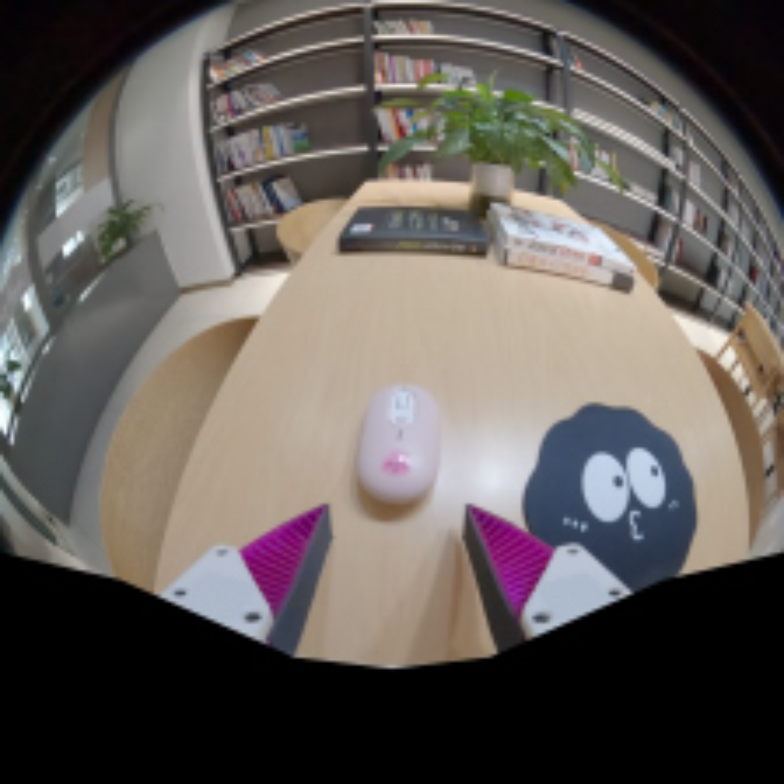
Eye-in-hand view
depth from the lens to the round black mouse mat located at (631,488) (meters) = 0.20
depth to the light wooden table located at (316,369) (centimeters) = 31
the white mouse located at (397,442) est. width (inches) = 2
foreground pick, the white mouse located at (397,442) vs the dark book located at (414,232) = white mouse
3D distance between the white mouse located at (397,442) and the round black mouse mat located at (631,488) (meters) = 0.22
